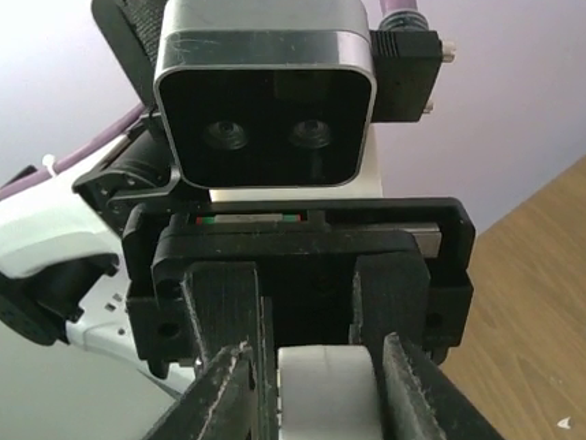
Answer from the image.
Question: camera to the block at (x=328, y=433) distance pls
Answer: 86 mm

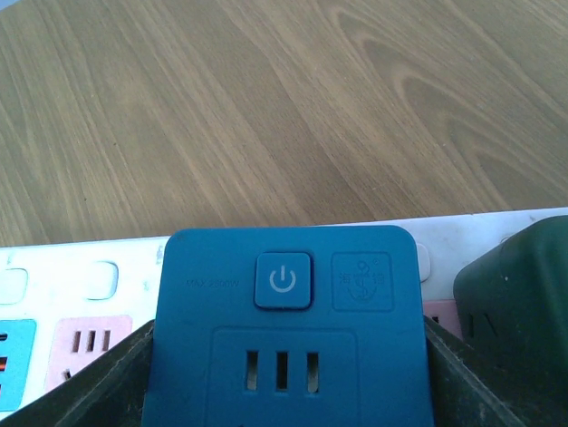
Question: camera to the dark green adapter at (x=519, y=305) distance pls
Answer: 77 mm

